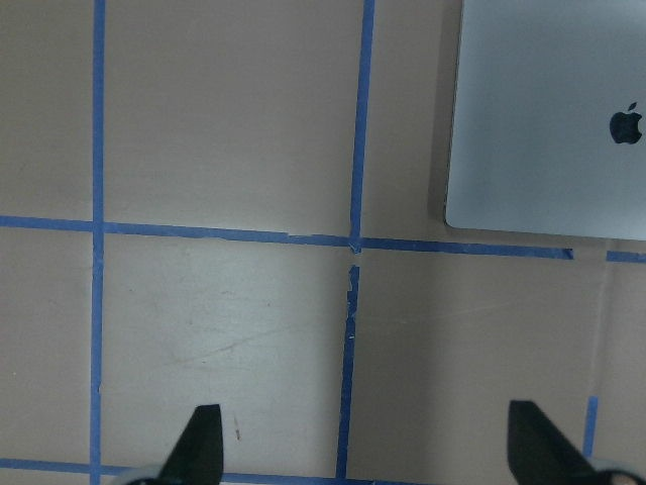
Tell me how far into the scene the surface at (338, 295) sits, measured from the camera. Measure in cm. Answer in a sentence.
The range from the camera to the surface at (338, 295) is 44.4cm.
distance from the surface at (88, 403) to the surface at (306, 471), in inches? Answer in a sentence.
A straight line from the surface at (88, 403) to the surface at (306, 471) would be 8.8in long.
